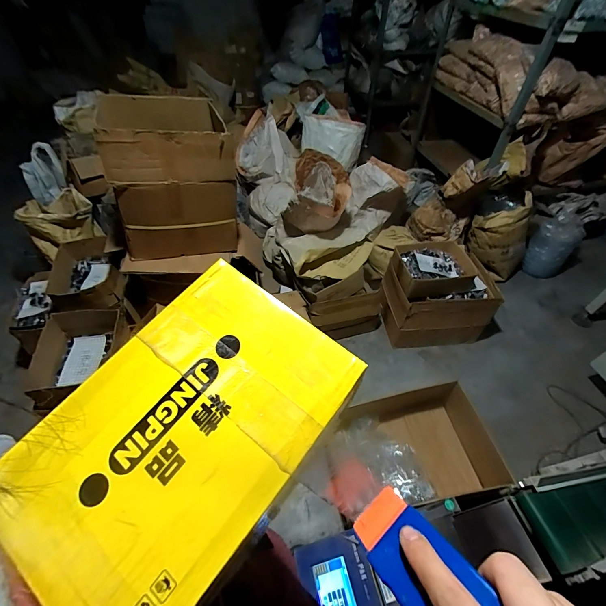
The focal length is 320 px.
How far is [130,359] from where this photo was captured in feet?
0.86

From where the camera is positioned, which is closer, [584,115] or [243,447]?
[243,447]

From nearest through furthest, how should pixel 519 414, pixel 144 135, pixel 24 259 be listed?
pixel 144 135, pixel 519 414, pixel 24 259

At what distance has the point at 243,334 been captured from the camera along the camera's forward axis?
0.27 metres

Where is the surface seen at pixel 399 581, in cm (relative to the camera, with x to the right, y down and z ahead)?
(6.5, 18.6, 21.4)

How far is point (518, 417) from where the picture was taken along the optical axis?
1.41m

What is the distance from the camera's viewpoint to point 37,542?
0.685 feet

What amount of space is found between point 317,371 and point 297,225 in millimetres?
1413

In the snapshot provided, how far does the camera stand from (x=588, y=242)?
2211 millimetres

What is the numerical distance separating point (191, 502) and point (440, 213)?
1.70 metres

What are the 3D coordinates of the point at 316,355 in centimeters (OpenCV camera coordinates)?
(1.1, 4.2, 25.6)

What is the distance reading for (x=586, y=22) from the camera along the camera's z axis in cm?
123.8

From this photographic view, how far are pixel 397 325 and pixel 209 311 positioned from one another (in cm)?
138.0

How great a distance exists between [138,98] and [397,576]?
1333 millimetres

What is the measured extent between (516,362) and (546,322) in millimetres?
356

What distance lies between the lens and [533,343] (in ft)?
5.49

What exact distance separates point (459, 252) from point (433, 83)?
1096 millimetres

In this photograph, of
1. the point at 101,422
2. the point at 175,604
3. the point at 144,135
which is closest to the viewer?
the point at 175,604

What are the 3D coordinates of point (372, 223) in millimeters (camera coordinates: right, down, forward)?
(377, -432, 1737)

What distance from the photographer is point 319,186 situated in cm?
156.6

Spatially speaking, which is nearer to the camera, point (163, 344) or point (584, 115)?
point (163, 344)

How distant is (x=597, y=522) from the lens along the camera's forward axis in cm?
82.6

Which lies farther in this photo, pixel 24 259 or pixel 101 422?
pixel 24 259
